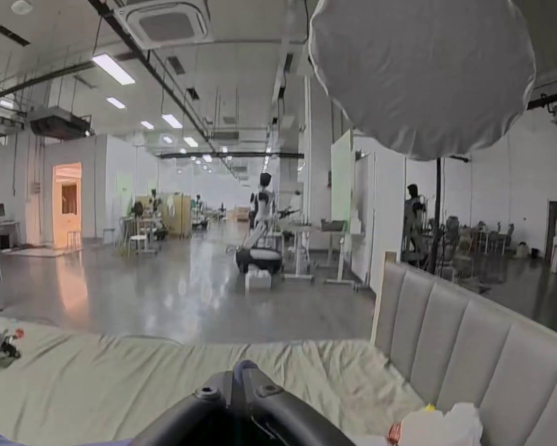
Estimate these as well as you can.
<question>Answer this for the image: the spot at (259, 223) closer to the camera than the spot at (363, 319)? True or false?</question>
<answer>false</answer>
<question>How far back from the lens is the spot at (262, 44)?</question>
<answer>595 centimeters</answer>
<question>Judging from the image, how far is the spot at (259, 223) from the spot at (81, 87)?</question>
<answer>651 centimeters</answer>
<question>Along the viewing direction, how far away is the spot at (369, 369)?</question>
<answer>86 centimeters</answer>
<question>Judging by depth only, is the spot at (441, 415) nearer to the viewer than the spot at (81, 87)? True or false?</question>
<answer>true</answer>
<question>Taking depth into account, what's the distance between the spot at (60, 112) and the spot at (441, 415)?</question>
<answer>786 centimeters</answer>
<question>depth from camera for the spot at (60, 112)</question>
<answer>502 centimeters</answer>
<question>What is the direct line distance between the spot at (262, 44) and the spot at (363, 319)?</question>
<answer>635 centimeters</answer>
